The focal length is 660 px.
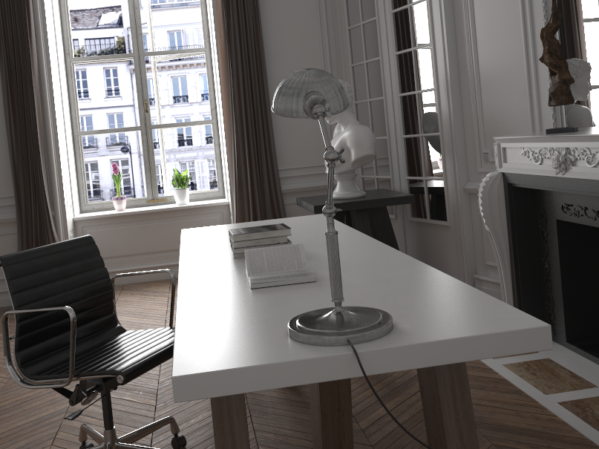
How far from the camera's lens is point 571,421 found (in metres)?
2.80

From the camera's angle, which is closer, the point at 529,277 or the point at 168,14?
the point at 529,277

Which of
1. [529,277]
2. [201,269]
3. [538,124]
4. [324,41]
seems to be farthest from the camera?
[324,41]

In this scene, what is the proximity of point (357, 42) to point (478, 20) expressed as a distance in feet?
4.89

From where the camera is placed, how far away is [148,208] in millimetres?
6289

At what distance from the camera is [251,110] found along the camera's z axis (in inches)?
229

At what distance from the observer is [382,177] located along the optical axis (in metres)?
5.61

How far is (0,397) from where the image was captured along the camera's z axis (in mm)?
3590

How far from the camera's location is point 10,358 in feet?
7.65

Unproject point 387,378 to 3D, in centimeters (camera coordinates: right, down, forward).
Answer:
(44, 77, 342)

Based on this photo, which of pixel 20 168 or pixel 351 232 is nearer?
pixel 351 232

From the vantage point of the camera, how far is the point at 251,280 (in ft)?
7.52

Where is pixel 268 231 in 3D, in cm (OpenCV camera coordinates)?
(-14, 3, 289)

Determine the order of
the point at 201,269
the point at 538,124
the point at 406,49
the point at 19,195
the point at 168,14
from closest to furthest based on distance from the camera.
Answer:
the point at 201,269 < the point at 538,124 < the point at 406,49 < the point at 19,195 < the point at 168,14

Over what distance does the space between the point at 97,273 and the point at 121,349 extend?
0.40m

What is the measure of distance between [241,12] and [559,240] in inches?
137

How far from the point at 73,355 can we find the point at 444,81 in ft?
11.1

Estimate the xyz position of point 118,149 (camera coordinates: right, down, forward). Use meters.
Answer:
(-2.58, -1.06, 9.19)

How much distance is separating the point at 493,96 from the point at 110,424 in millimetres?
3160

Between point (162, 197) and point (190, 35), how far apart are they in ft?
11.8

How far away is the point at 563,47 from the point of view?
12.1 ft

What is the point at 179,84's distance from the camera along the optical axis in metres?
9.25

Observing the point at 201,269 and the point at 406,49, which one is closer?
the point at 201,269
